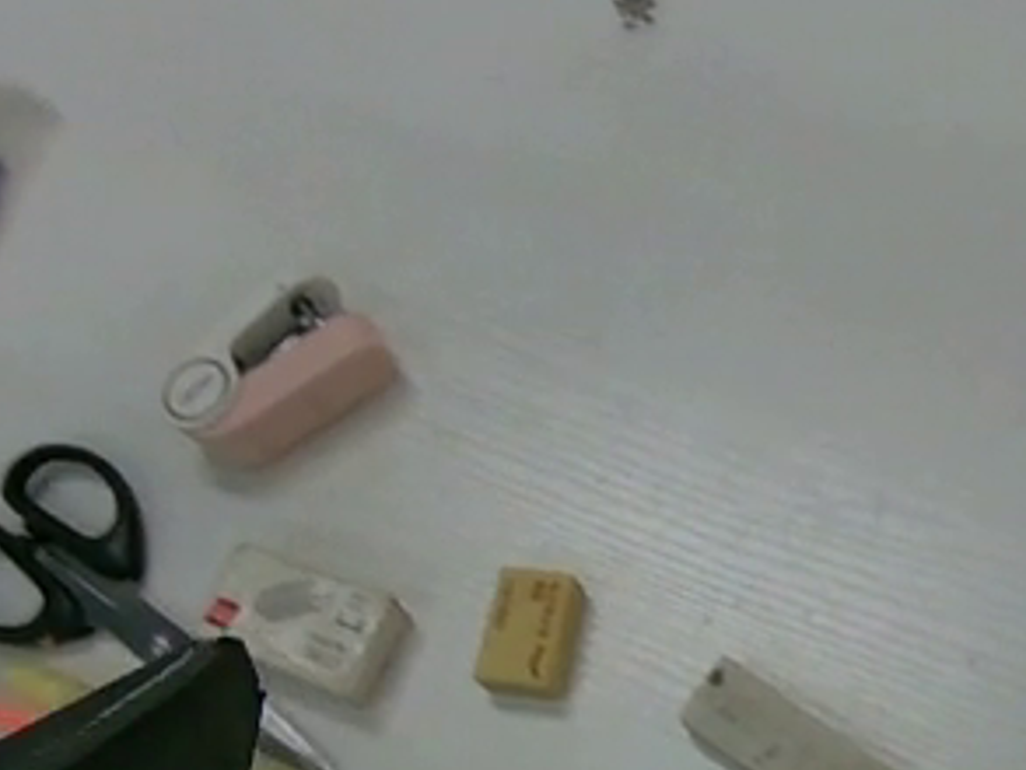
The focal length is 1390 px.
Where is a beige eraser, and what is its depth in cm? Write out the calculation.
Pixel: (537, 628)
Opposite edges: (518, 697), (547, 571)
Span in the image = √((547 - 518)² + (697 - 571)²) = 129 px
True span ≈ 3.5 cm
Distance = focal length × true span / span in the image = 1390 × 3.5 / 129 = 37.7 cm
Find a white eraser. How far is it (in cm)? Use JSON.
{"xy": [309, 624], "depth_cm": 37.8}
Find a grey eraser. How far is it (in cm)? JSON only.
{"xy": [789, 754], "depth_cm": 33.8}
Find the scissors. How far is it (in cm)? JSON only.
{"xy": [36, 558], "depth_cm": 42.1}
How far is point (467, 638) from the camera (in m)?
0.383
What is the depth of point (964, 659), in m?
0.349
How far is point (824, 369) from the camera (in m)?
0.394
